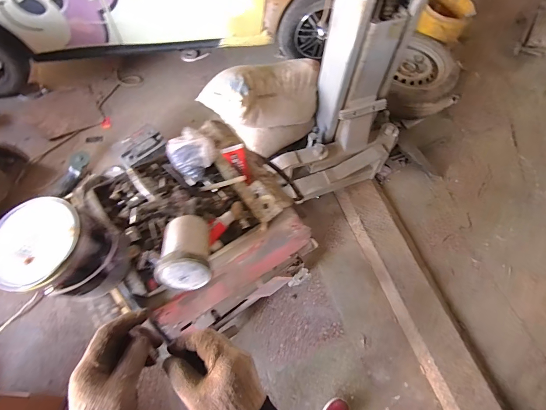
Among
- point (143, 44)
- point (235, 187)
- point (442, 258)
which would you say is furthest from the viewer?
point (143, 44)

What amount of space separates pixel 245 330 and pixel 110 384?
1.159 m

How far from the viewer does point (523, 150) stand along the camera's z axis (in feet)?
6.500

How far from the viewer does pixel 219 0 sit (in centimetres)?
181.1

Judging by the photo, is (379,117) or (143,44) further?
(143,44)

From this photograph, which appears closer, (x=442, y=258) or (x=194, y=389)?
(x=194, y=389)

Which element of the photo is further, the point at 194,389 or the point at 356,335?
the point at 356,335

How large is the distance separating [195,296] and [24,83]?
209.1cm

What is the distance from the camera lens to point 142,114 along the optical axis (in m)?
2.121

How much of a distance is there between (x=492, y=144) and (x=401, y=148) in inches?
22.87

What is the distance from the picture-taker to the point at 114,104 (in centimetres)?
205.5

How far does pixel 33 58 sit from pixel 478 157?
8.939 feet

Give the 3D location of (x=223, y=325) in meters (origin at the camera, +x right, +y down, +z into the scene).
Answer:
(-0.205, 0.498, 1.355)

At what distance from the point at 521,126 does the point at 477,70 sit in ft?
1.768

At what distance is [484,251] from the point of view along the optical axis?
166.3 centimetres

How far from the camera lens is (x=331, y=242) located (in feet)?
5.498

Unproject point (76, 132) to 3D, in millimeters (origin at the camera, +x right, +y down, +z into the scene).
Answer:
(-1162, -425, 1949)

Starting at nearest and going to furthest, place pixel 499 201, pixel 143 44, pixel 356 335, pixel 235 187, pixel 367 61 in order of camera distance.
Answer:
pixel 235 187, pixel 367 61, pixel 356 335, pixel 499 201, pixel 143 44

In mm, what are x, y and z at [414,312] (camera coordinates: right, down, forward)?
(652, 494, 1506)

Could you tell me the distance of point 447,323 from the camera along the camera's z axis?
144.7cm

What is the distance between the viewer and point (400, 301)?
5.052 ft

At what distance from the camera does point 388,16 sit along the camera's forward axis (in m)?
1.191

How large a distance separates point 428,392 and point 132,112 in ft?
7.180
